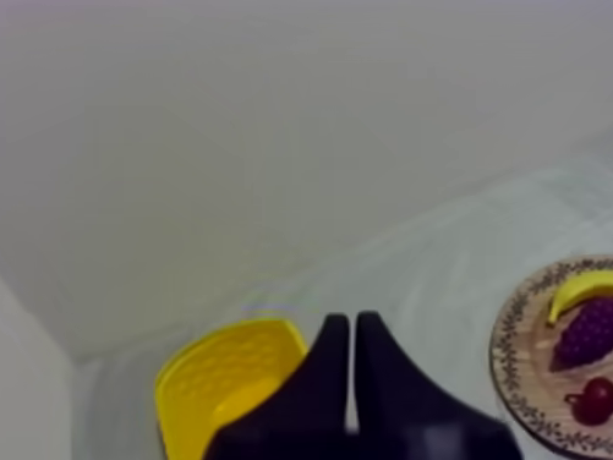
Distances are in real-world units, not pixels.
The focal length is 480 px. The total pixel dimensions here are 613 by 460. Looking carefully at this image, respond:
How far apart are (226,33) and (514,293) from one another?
1.736 feet

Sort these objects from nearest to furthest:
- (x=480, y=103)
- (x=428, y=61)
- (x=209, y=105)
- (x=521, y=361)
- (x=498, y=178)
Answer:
(x=521, y=361), (x=209, y=105), (x=428, y=61), (x=480, y=103), (x=498, y=178)

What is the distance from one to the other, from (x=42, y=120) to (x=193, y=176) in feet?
0.767

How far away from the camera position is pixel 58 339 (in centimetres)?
72.2

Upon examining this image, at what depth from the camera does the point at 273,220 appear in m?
0.739

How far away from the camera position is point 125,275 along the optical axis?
70.5 centimetres

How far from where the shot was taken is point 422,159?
0.766m

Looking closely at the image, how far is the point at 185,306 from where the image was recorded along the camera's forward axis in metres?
0.769

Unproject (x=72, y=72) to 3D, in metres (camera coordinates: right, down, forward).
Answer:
(-0.301, -0.200, 0.529)

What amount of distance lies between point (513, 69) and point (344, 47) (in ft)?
1.043

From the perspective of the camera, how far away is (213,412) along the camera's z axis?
0.609 metres

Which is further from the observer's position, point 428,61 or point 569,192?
point 569,192

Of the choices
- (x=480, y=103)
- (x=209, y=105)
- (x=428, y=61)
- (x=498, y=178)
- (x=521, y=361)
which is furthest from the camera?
(x=498, y=178)

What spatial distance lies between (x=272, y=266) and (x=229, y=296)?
0.090m

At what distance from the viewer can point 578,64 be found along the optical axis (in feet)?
2.486

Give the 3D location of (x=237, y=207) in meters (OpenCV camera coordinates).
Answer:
(-0.103, -0.034, 0.708)

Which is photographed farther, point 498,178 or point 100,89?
point 498,178

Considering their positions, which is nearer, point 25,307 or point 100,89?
point 100,89

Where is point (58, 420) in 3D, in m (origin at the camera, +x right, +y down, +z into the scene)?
(-0.393, 0.294, 0.624)

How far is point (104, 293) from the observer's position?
27.91 inches

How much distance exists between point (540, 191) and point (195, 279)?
2.041ft

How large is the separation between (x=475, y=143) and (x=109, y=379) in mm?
746

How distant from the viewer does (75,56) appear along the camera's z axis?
0.518 m
